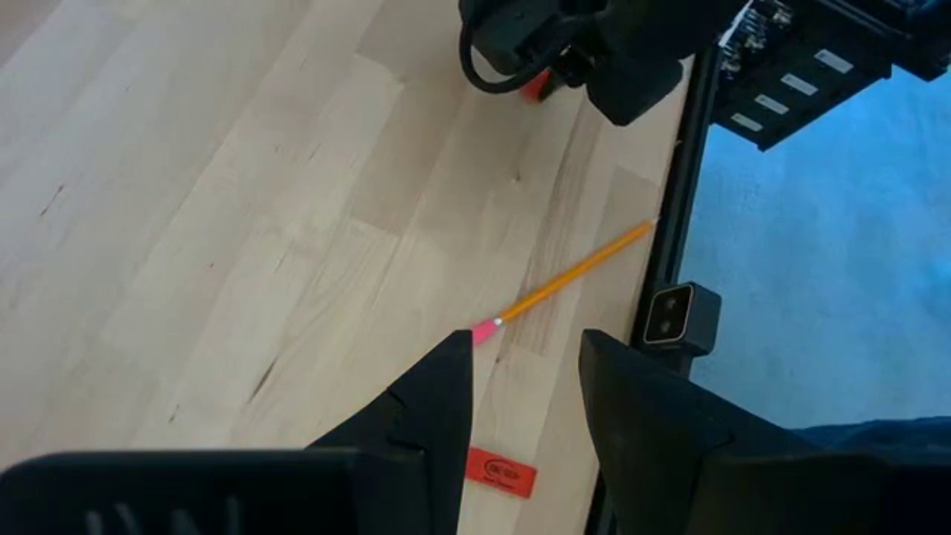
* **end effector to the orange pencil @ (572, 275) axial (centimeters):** 25.2
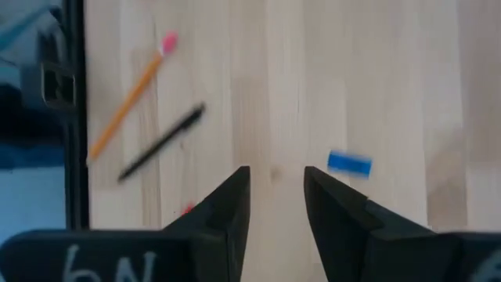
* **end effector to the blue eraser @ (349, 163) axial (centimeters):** 18.4
